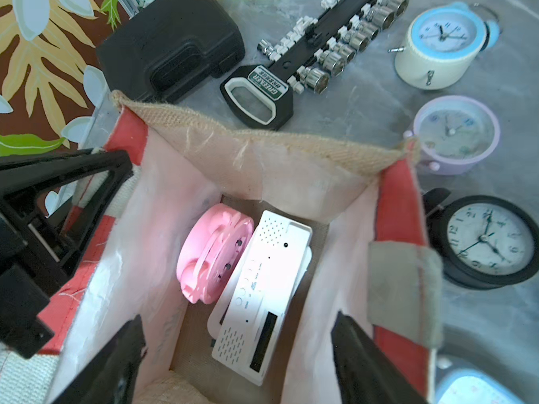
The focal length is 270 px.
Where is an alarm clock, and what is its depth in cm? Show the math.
Location: (448, 35)
Endpoints: (418, 15), (468, 66)
Size in pixels = √((468 − 418)² + (66 − 15)²) = 71 px
Physical size ≈ 8.4 cm
Distance = focal length × physical size / size in pixels = 270 × 8.4 / 71 = 31.9 cm
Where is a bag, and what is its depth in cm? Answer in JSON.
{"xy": [379, 219], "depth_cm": 14.1}
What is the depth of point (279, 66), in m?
0.427
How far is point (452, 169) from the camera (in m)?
0.308
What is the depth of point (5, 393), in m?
0.160
